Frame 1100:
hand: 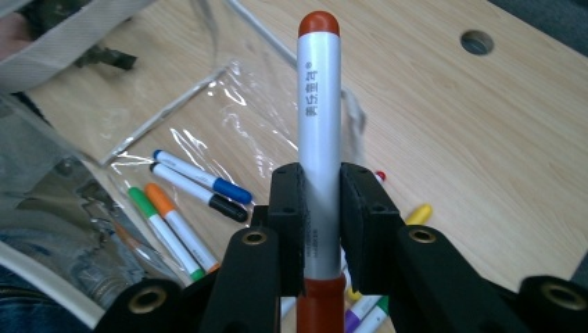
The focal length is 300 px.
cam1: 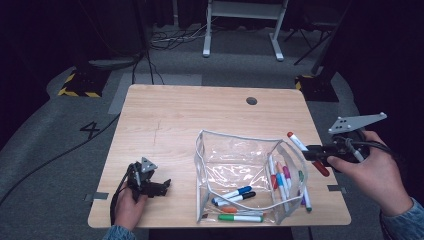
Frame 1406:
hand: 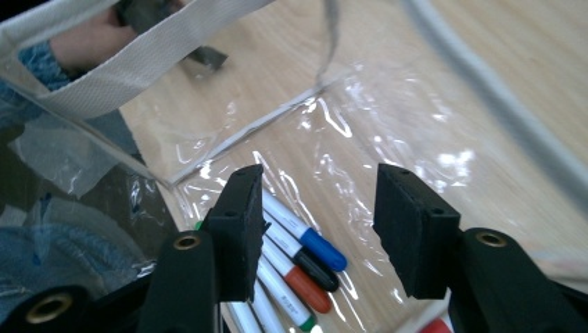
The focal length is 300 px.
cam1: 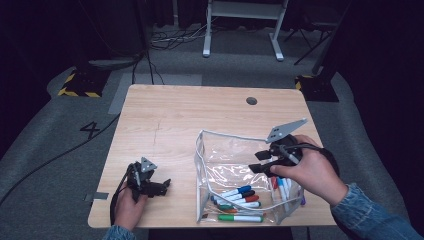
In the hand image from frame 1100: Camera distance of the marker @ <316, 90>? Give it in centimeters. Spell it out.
Nine centimetres.

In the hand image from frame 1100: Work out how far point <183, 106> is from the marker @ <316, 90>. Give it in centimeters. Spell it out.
Thirty-five centimetres.

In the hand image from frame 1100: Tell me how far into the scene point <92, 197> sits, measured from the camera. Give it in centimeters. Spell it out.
Thirty-eight centimetres.

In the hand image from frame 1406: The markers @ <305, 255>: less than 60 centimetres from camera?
Yes.

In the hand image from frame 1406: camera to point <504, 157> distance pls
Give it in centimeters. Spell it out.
Thirty centimetres.

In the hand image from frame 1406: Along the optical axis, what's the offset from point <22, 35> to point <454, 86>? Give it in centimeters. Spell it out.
Twenty-one centimetres.

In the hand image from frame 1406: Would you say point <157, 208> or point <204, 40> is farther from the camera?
Point <157, 208>.

